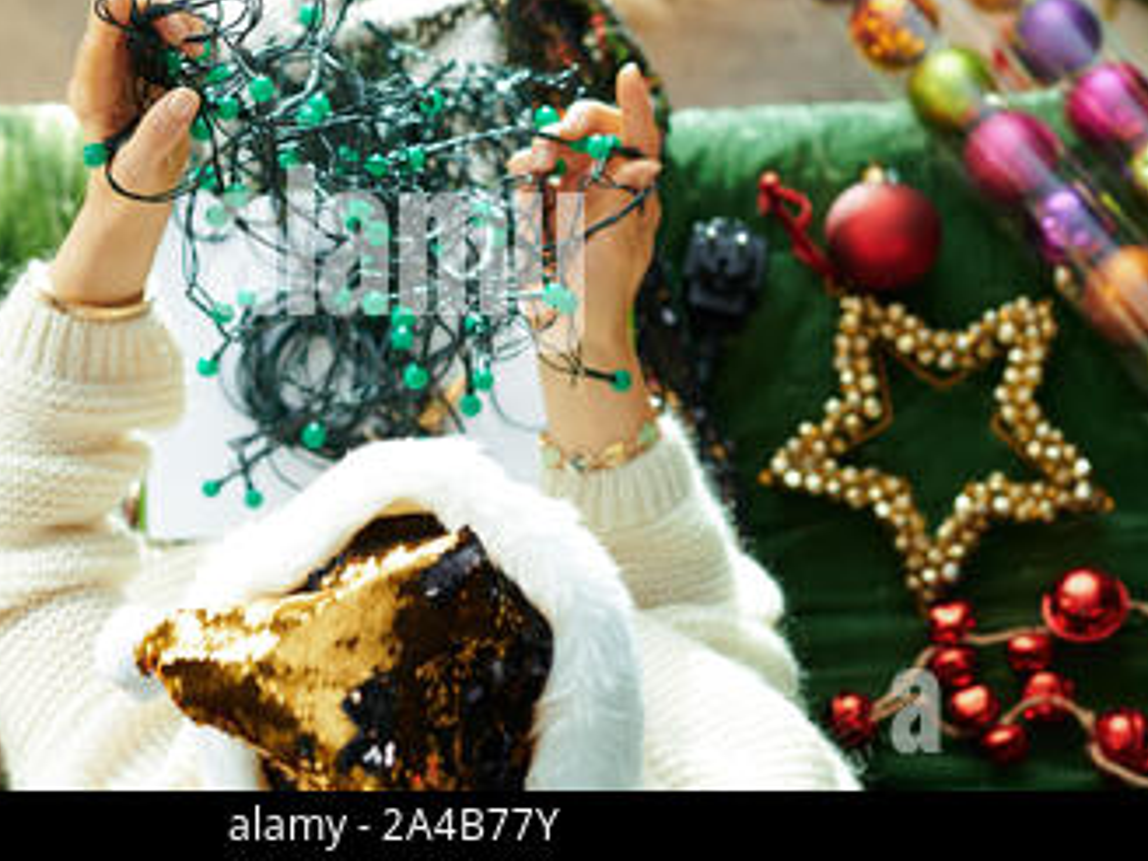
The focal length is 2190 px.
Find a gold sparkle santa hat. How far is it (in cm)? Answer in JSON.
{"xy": [372, 579], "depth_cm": 104.1}
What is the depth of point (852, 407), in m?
1.616
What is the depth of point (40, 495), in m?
1.281
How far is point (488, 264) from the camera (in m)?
1.121
